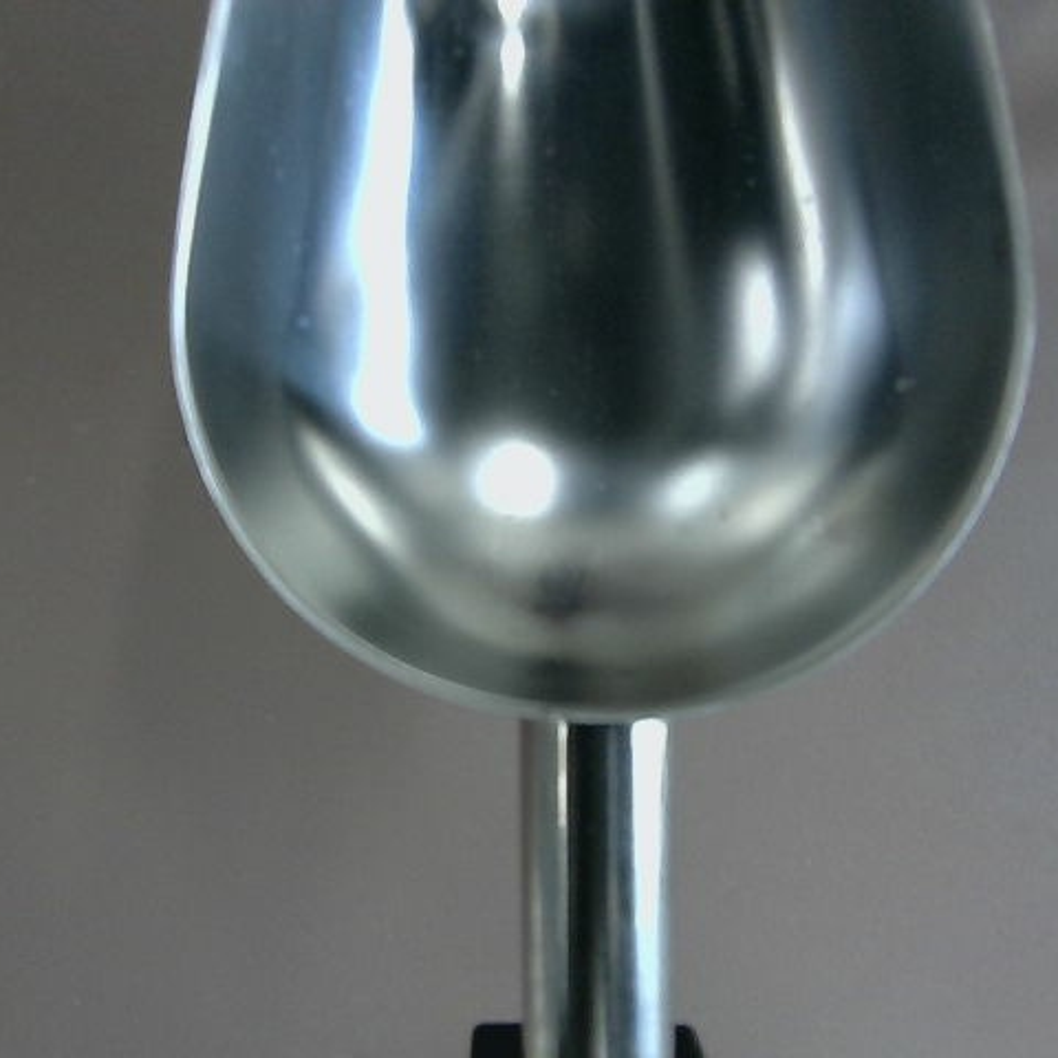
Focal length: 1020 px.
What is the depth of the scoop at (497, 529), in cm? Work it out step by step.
Actual span ~ 9.1 cm
Edges: (232, 529), (966, 529)
Apparent span = 966 - 232 = 734 px
Depth = focal length * actual span / apparent span = 1020 * 9.1 / 734 = 12.6 cm
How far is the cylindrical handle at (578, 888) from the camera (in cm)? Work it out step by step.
Actual span ~ 1.6 cm
Edges: (526, 889), (667, 888)
Apparent span = sqrt((667 - 526)**2 + (889 - 888)**2) = 141 px
Depth = focal length * actual span / apparent span = 1020 * 1.6 / 141 = 11.6 cm
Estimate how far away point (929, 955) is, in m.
0.379
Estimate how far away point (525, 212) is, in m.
0.127
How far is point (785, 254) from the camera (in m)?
0.129
